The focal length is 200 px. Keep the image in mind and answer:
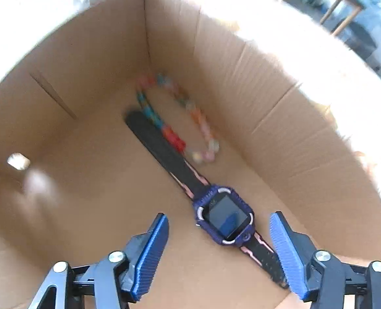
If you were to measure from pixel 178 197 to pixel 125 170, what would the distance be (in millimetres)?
56

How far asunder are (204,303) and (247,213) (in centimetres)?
9.7

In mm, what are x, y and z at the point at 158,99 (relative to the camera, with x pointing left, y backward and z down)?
(34, -201, -56)

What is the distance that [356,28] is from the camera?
74.5 cm

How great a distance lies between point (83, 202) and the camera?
17.0 cm

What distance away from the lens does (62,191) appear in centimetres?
17.2

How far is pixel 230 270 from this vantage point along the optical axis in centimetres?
15.8

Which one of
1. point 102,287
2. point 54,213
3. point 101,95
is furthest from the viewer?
point 101,95

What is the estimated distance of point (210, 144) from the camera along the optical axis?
0.624ft

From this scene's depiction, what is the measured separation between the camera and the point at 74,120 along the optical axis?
0.19 metres

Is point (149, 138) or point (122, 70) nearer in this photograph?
point (149, 138)

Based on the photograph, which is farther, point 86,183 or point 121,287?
point 86,183

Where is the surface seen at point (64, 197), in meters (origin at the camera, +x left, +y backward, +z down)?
(0.129, -0.170, 0.040)

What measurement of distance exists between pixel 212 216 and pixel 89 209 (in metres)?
0.12

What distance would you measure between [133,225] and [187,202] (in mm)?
53

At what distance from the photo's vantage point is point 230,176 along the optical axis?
7.19 inches

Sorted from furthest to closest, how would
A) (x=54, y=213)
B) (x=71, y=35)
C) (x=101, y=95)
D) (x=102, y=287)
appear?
1. (x=101, y=95)
2. (x=54, y=213)
3. (x=71, y=35)
4. (x=102, y=287)

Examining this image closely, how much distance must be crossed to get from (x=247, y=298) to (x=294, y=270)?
127mm

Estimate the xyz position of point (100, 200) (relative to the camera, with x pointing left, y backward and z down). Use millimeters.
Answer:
(85, -171, 42)

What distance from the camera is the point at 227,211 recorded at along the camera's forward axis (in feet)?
0.53

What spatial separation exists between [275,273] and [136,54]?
0.27 m

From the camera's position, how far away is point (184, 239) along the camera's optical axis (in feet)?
0.54

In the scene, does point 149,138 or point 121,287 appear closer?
point 121,287
